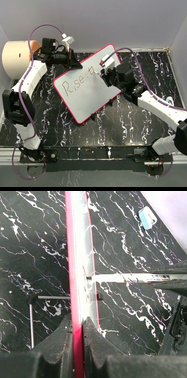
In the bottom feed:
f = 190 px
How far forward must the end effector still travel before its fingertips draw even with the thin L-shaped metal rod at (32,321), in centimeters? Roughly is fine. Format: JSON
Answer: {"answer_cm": 11}
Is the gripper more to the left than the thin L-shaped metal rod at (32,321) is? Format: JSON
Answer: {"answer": false}
